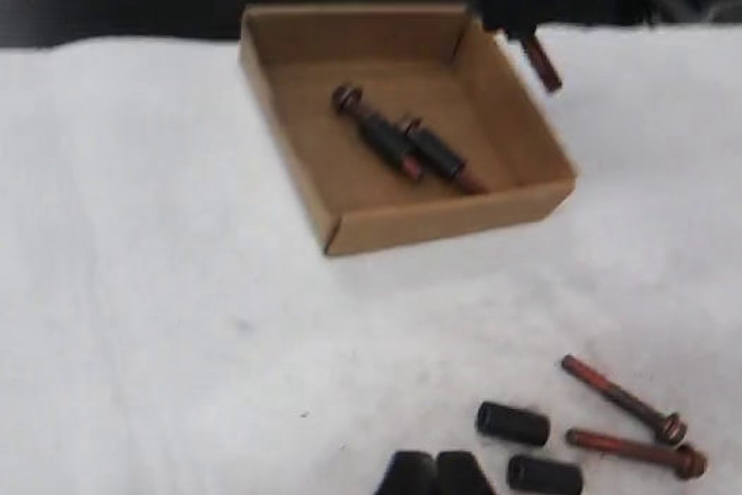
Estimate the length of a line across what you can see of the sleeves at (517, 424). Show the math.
True size ≈ 3.8 cm
Edges: (478, 416), (549, 432)
Apparent size = sqrt((549 - 478)^2 + (432 - 416)^2) = 73 px
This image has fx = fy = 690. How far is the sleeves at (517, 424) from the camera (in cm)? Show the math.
Depth = focal length * true size / apparent size = 690 * 3.8 / 73 = 35.9 cm
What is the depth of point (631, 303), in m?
0.436
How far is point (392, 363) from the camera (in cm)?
35.6
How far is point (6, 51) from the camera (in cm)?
36.3
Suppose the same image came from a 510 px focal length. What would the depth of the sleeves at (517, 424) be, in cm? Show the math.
Depth = focal length * true size / apparent size = 510 * 3.8 / 73 = 26.5 cm
